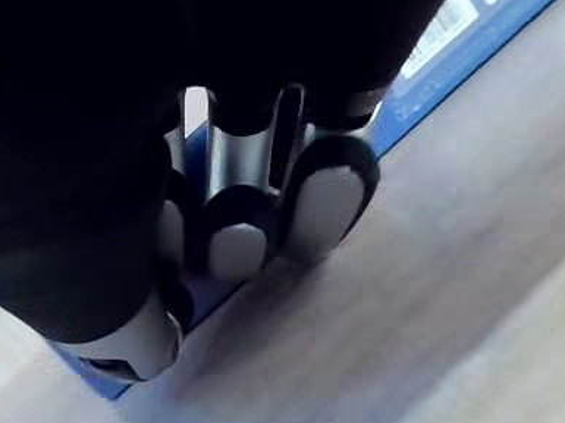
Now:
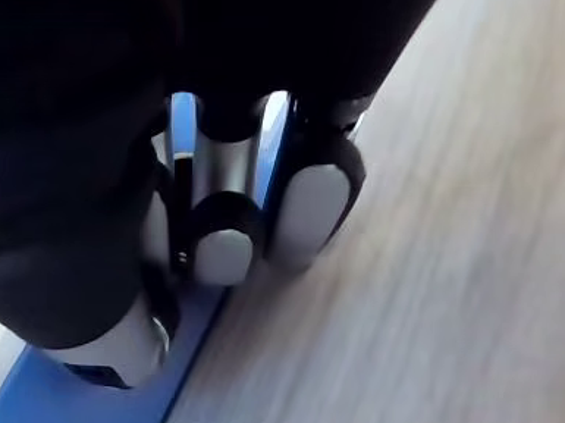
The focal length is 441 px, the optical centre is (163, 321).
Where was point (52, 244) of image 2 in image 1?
on the gripper
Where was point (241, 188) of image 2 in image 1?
on the gripper
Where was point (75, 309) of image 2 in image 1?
on the gripper
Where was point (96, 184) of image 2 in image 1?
on the gripper
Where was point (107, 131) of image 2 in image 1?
on the gripper
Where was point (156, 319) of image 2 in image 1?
on the gripper
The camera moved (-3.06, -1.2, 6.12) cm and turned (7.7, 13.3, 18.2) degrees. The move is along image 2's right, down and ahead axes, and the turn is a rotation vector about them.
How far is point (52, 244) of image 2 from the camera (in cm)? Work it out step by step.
Same point in image 1: it moves with the camera, so can't triangulate
Depth: about 6.2 cm
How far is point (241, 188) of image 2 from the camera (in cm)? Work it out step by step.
Same point in image 1: it moves with the camera, so can't triangulate
Depth: about 11.6 cm
